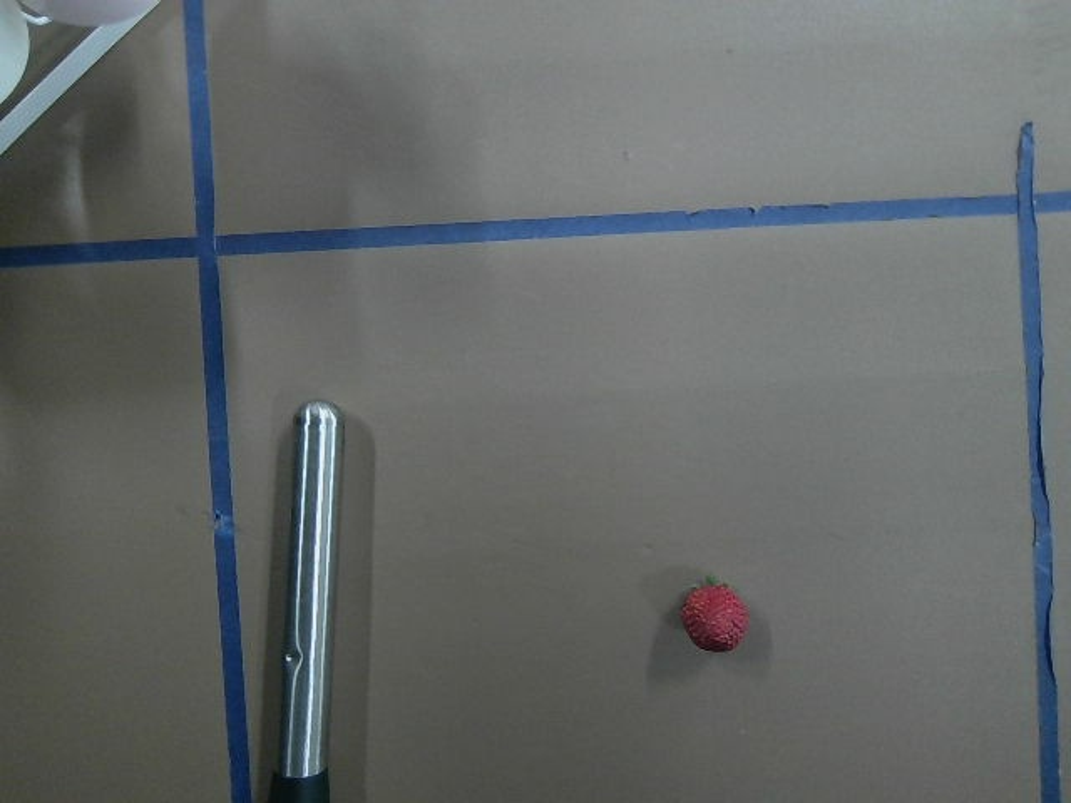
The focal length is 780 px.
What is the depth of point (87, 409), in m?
0.38
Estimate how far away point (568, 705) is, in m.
0.38
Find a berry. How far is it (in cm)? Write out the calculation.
Location: (715, 618)
Endpoints: (690, 593), (738, 641)
Apparent size = √((738 - 690)² + (641 - 593)²) = 68 px
Actual size ≈ 3.0 cm
Depth = focal length · actual size / apparent size = 780 · 3.0 / 68 = 34.4 cm
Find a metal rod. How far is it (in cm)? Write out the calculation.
Location: (318, 422)
Endpoints: (289, 588), (331, 591)
Apparent size = √((331 - 289)² + (591 - 588)²) = 42 px
Actual size ≈ 1.9 cm
Depth = focal length · actual size / apparent size = 780 · 1.9 / 42 = 35.3 cm
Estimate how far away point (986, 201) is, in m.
0.38
